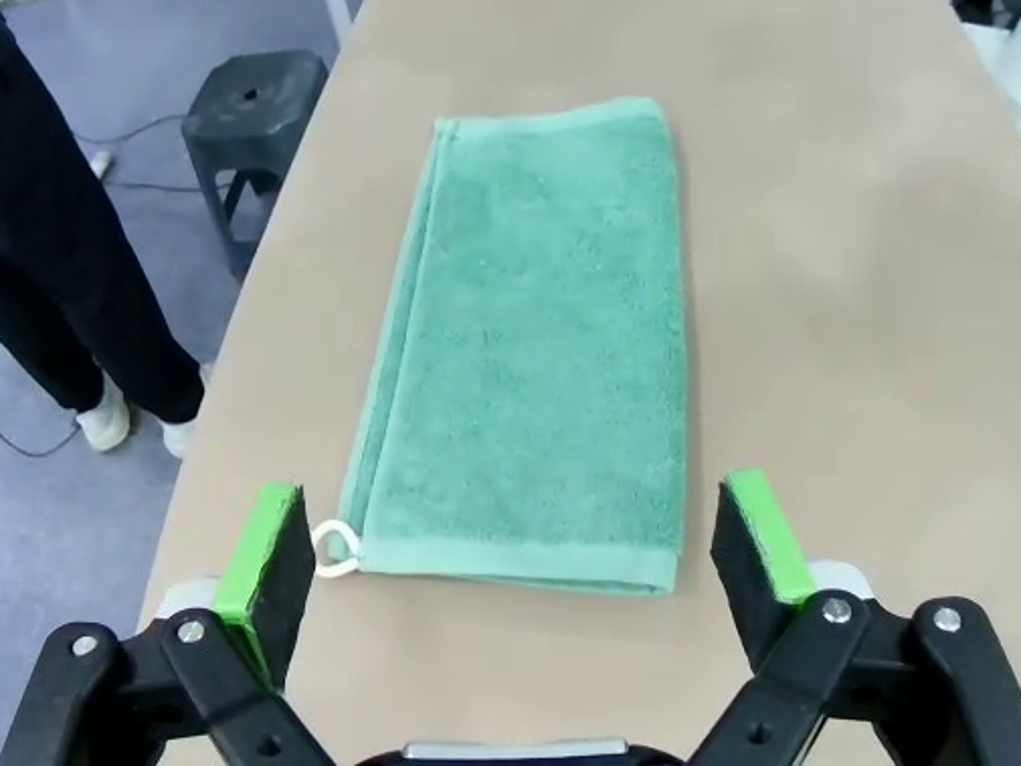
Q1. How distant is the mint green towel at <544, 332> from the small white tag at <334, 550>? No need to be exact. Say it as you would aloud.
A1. seventeen centimetres

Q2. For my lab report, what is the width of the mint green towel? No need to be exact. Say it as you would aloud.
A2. eighteen centimetres

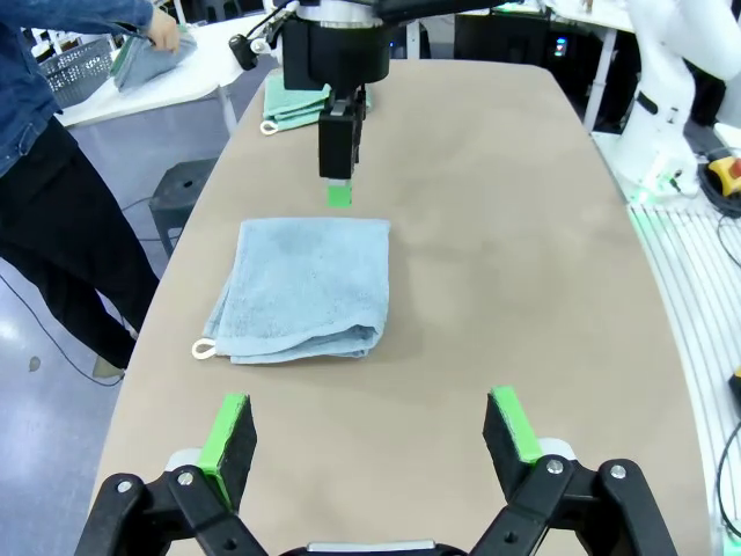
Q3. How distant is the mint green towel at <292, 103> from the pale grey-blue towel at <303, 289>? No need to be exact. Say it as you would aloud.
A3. thirty-eight centimetres

